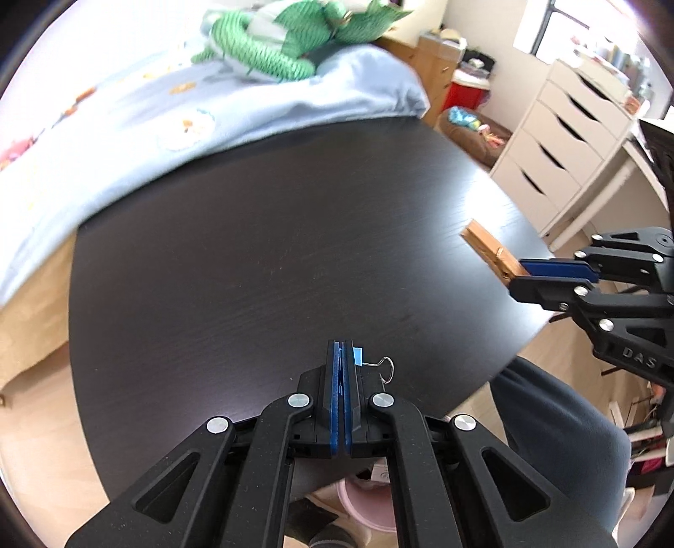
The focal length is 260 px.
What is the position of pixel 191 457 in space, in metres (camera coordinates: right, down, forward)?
(-0.041, 0.047, 0.050)

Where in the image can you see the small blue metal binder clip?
(358, 355)

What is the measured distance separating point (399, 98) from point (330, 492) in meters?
0.781

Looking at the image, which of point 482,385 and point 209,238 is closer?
point 482,385

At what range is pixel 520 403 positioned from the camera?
30.5 centimetres

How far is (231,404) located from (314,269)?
129mm

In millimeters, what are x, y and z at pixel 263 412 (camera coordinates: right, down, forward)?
(-23, 39, 70)

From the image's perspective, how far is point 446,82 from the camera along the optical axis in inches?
13.24

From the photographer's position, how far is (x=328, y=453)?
0.066 meters

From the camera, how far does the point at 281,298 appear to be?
0.207 m

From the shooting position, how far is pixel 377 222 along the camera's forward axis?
0.254m

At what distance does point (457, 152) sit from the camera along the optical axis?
344 millimetres

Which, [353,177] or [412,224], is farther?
[353,177]

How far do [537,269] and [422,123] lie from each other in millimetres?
373

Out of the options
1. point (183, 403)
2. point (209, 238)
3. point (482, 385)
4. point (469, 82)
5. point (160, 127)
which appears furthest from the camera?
point (469, 82)

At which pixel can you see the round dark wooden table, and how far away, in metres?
[253, 253], 0.224 metres

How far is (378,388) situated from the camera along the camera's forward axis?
88mm

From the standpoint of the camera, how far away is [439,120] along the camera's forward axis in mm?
1102

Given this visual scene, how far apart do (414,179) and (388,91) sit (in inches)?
8.11
